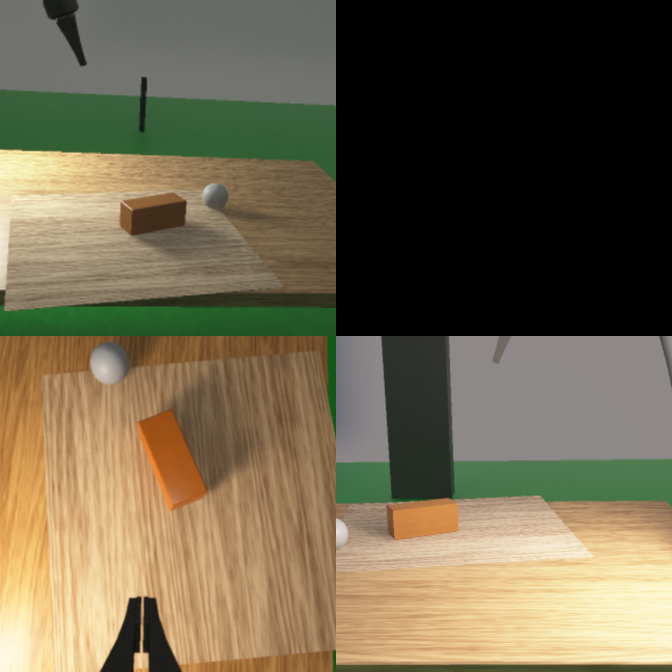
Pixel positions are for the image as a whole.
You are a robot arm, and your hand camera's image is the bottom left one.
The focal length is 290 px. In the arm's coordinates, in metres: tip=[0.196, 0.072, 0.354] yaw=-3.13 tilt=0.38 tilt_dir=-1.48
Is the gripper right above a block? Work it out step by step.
Block: pixel (171, 459)
Going straight down, the gripper lands at: (150, 563)
Error right in the image ≈ 0.027 m
Error up in the image ≈ 0.135 m
Image right, in the arm's axes = (cos(yaw), sin(yaw)) = (cos(-3.13), sin(-3.13)) = (-1.000, -0.012)
Image up, in the arm's axes = (-sin(yaw), cos(yaw)) = (0.012, -1.000)
Move = error right × image right + error up × image up = 0.027 × (-1.000, -0.012) + 0.135 × (0.012, -1.000) = (-0.025, -0.135) m
Target = tip + move = (0.196, 0.072) + (-0.025, -0.135) = (0.171, -0.063) m
Length of the move = √((-0.025)² + (-0.135)²) = 0.137 m
Lined up (within 0.02 m)? 0.137 ≥ 0.02, so no
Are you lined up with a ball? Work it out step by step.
Ball: pixel (109, 363)
Going straight down, the gripper lands at: (150, 563)
Error right in the image ≈ -0.060 m
Error up in the image ≈ 0.272 m
Image right, in the arm's axes = (cos(yaw), sin(yaw)) = (cos(-3.13), sin(-3.13)) = (-1.000, -0.012)
Image up, in the arm's axes = (-sin(yaw), cos(yaw)) = (0.012, -1.000)
Move = error right × image right + error up × image up = -0.060 × (-1.000, -0.012) + 0.272 × (0.012, -1.000) = (0.063, -0.271) m
Target = tip + move = (0.196, 0.072) + (0.063, -0.271) = (0.259, -0.199) m
Length of the move = √(0.063² + (-0.271)²) = 0.278 m
Lined up (within 0.02 m)? 0.278 ≥ 0.02, so no
